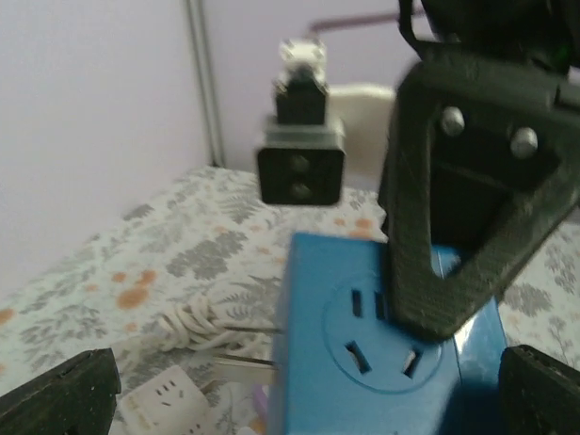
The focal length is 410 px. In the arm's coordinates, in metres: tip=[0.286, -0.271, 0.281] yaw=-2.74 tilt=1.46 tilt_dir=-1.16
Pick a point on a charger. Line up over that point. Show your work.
Charger: pixel (374, 391)
Going straight down, the gripper lands at: (305, 372)
Error right in the picture ≈ 0.016 m
Error up in the picture ≈ -0.004 m
Picture right, in the arm's axes = (cos(yaw), sin(yaw)) = (cos(-2.74), sin(-2.74)) = (-0.920, -0.391)
Picture up, in the arm's axes = (-sin(yaw), cos(yaw)) = (0.391, -0.920)
Move = error right × picture right + error up × picture up = 0.016 × (-0.920, -0.391) + (-0.004) × (0.391, -0.920) = (-0.016, -0.003) m
New position = tip + move = (0.286, -0.271) + (-0.016, -0.003) = (0.270, -0.274) m
Length of the move = √((-0.016)² + (-0.003)²) = 0.016 m
Lined up to begin with (within 0.02 m)? 0.016 < 0.02, so yes
